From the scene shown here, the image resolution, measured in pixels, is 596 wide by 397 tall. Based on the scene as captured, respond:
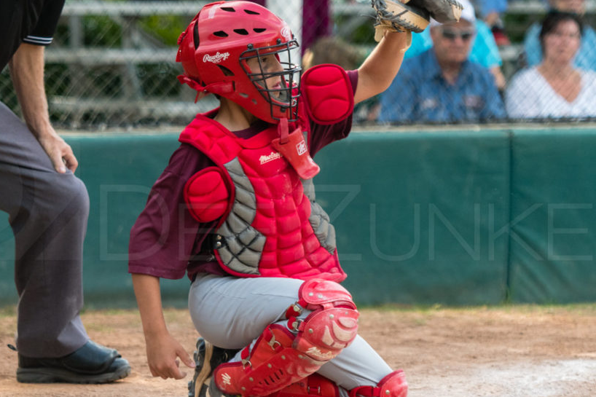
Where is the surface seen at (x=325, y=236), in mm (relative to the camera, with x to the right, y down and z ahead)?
(88, 122, 5621)

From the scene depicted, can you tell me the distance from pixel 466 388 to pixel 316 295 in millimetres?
1712

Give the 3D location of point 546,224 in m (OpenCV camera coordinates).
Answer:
(1.36, 0.14, 9.57)

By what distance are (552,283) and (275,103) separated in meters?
4.71

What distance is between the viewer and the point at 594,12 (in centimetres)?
1209

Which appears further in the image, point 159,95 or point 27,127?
point 159,95

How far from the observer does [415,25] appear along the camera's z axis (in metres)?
5.43

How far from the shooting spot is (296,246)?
214 inches

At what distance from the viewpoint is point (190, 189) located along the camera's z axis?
5.15 metres

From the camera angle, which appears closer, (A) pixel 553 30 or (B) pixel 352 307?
(B) pixel 352 307

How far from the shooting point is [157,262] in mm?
5103

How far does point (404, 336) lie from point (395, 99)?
2.09 metres

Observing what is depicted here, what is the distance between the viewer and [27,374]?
22.7 ft

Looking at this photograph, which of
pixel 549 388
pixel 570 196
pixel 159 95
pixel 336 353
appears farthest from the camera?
pixel 159 95

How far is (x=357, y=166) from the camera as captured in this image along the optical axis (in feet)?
31.0

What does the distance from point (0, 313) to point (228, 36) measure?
174 inches

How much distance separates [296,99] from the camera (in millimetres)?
5352

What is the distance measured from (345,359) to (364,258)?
4095 mm

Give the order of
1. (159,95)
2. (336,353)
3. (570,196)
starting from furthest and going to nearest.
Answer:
(159,95) > (570,196) > (336,353)

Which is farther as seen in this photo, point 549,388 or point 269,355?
point 549,388

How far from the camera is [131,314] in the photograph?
9.45 meters

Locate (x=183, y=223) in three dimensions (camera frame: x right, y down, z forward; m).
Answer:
(-0.34, 0.08, 5.19)

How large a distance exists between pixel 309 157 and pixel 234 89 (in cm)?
34
